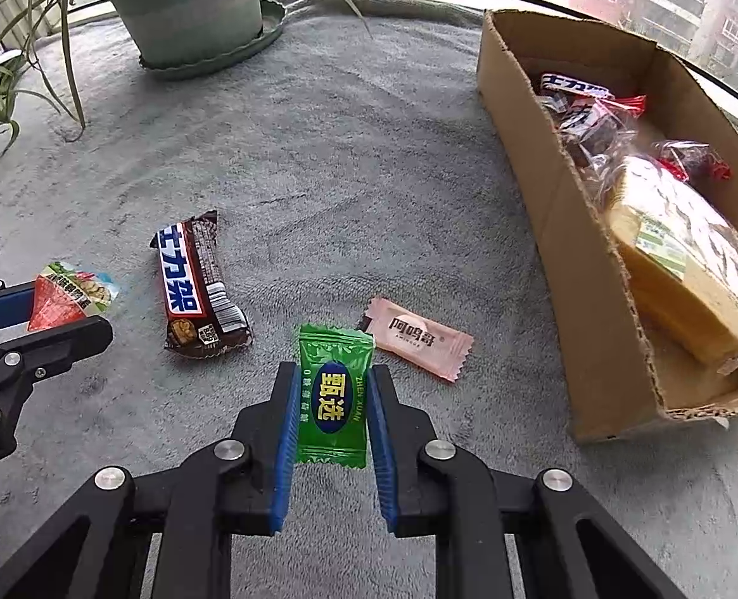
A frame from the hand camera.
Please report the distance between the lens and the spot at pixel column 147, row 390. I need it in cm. Approximately 15.9 cm.
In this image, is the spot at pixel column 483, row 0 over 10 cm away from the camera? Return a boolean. True
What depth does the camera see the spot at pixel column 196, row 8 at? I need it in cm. Approximately 21.7 cm.
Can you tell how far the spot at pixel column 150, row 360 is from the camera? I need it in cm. Approximately 16.5 cm.
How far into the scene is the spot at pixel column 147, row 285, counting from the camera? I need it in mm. Approximately 184 mm.
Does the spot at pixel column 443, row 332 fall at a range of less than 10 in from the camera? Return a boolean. True
